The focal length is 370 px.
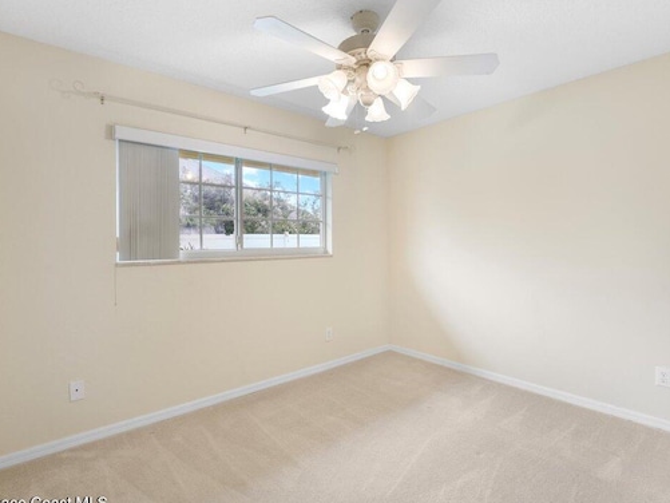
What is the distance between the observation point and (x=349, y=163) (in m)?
3.69

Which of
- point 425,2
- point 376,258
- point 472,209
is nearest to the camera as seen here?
point 425,2

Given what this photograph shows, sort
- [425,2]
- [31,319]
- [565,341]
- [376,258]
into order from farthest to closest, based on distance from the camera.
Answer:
[376,258], [565,341], [31,319], [425,2]

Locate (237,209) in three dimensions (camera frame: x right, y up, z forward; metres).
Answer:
(-0.80, 0.35, 3.06)

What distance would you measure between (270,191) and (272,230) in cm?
34

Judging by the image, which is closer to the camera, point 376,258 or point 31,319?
point 31,319

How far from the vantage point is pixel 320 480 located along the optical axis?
1912mm

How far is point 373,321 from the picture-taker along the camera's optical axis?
13.0ft

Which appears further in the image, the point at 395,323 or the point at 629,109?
the point at 395,323

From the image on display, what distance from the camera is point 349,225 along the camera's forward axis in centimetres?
372

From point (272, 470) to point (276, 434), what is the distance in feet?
1.22

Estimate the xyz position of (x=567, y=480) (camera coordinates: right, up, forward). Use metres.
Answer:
(1.18, -1.16, 1.82)

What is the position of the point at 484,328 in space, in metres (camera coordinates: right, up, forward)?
(1.34, -0.68, 3.21)

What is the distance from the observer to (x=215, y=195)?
294 centimetres

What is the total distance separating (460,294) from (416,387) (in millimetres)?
947

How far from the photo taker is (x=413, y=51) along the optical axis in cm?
218

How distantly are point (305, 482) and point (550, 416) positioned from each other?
1725mm

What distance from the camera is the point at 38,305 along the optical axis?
7.21 feet

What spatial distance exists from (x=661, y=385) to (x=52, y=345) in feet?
12.2

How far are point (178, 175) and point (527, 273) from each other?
2.80 meters

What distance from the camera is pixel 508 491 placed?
176cm

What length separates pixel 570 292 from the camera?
2.64 m

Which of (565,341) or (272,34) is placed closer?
(272,34)
